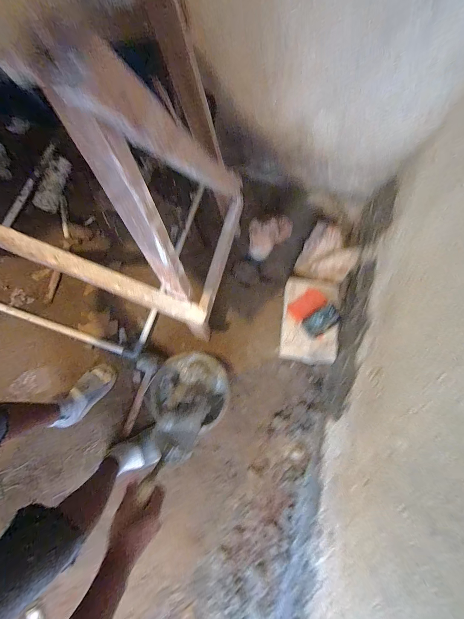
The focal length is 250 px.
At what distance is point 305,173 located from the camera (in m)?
1.037

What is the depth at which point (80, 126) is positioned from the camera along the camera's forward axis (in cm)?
29.1

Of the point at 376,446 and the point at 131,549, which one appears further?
the point at 376,446

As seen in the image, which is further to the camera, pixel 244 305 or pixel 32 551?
pixel 244 305

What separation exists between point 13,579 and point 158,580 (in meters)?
0.673

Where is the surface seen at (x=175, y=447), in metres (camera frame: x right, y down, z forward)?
(-0.115, 0.283, 0.519)

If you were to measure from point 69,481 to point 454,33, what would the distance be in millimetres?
1674

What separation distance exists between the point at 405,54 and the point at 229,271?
79.5 centimetres

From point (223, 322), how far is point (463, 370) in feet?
2.498

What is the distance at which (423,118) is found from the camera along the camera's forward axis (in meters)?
0.754

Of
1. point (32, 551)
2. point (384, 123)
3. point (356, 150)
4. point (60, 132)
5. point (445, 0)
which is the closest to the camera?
point (32, 551)

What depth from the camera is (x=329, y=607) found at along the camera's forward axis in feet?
1.974

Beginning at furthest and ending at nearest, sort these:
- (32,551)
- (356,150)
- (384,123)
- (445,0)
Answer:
(356,150) → (384,123) → (445,0) → (32,551)

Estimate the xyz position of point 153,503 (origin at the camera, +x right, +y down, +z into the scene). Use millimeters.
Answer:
(-143, 353, 461)

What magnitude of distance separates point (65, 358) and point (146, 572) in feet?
2.625

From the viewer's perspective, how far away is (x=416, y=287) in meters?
0.633

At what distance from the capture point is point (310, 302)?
962 mm

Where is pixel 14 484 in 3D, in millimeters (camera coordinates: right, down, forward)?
(-747, 602, 871)

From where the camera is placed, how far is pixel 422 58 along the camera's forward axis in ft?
2.130

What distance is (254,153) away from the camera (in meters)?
1.000

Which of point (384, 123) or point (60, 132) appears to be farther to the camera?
point (60, 132)

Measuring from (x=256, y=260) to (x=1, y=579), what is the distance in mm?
1029

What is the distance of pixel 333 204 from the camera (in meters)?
1.133
